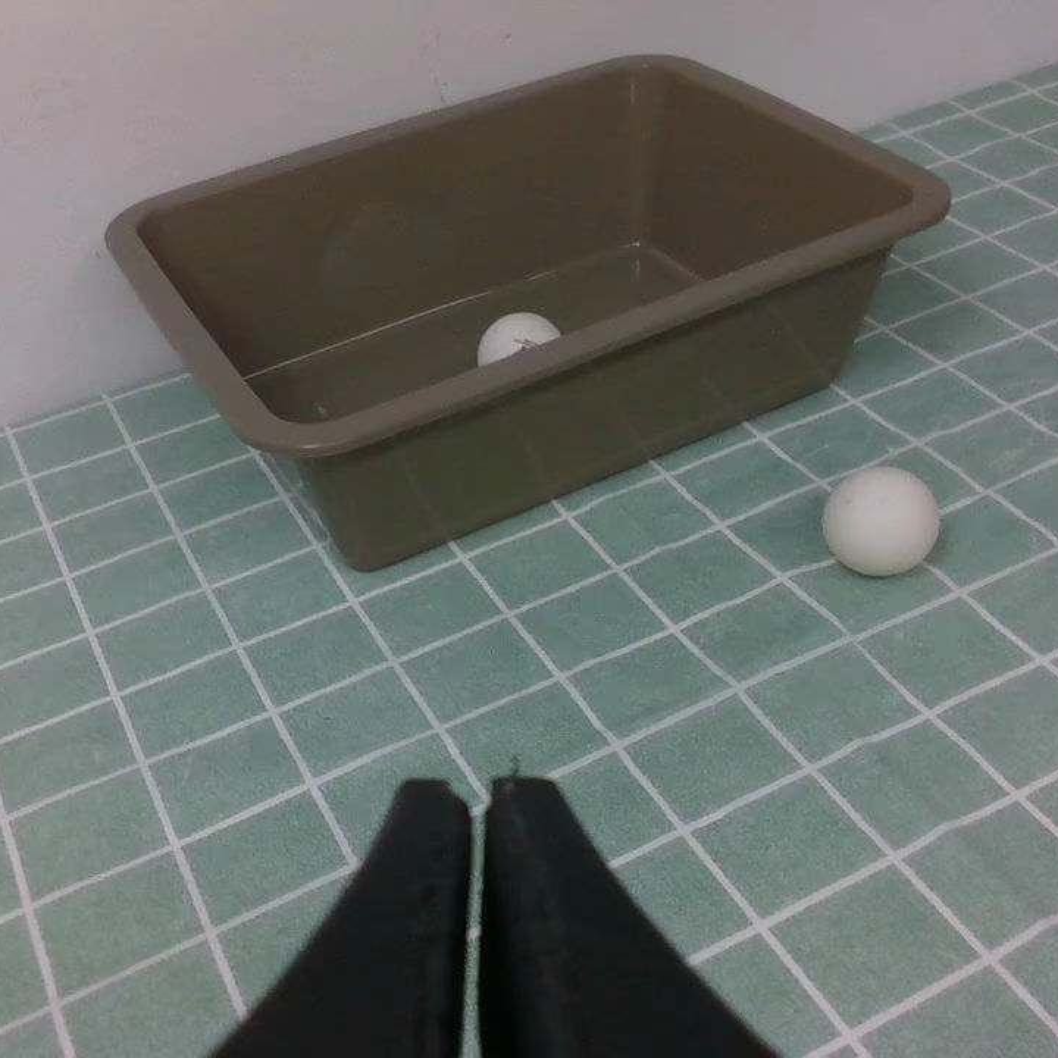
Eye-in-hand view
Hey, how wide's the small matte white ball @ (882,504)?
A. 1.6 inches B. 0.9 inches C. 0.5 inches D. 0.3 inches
A.
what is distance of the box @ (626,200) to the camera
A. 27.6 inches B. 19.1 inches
A.
